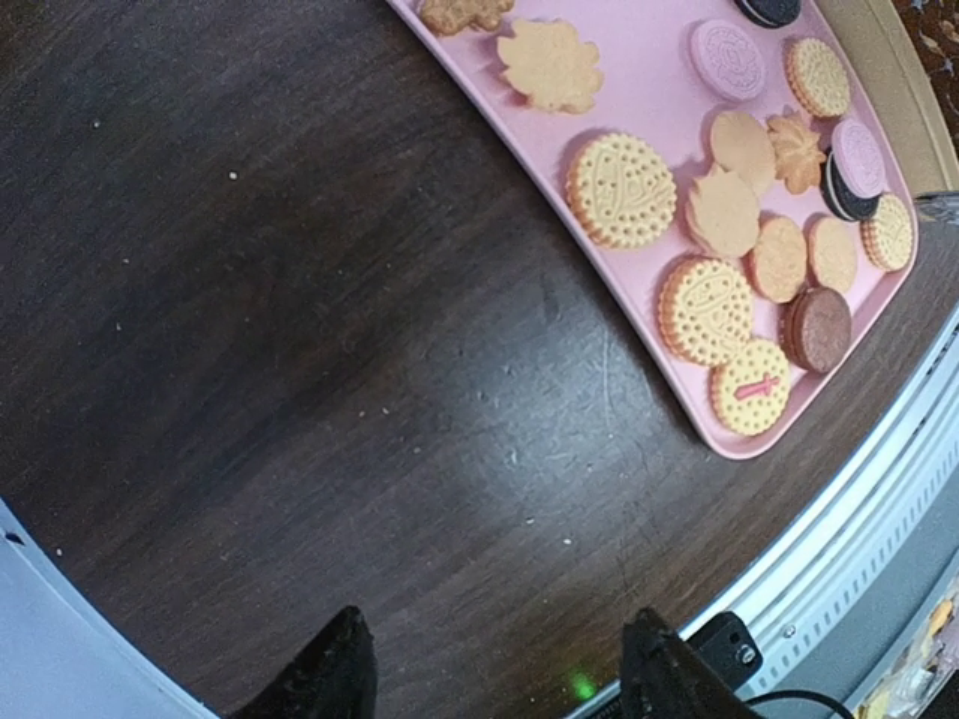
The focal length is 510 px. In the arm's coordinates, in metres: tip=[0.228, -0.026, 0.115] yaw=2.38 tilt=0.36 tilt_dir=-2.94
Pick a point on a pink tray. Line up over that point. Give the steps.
Pink tray: at (654, 98)
Where the gripper would land: (440, 470)
Gap right in the picture ~ 0.092 m
Gap up in the picture ~ 0.161 m
Picture right, in the arm's axes = (cos(yaw), sin(yaw)) = (cos(2.38), sin(2.38)) = (-0.724, 0.690)
Picture up, in the arm's axes = (-sin(yaw), cos(yaw)) = (-0.690, -0.724)
Move = gap right * picture right + gap up * picture up = 0.092 * (-0.724, 0.690) + 0.161 * (-0.690, -0.724) = (-0.178, -0.053) m
Target = tip + move = (0.228, -0.026) + (-0.178, -0.053) = (0.050, -0.079) m
Distance to move = sqrt((-0.178)**2 + (-0.053)**2) = 0.186 m
Lined up before the move (within 0.02 m)? 0.186 >= 0.02, so no
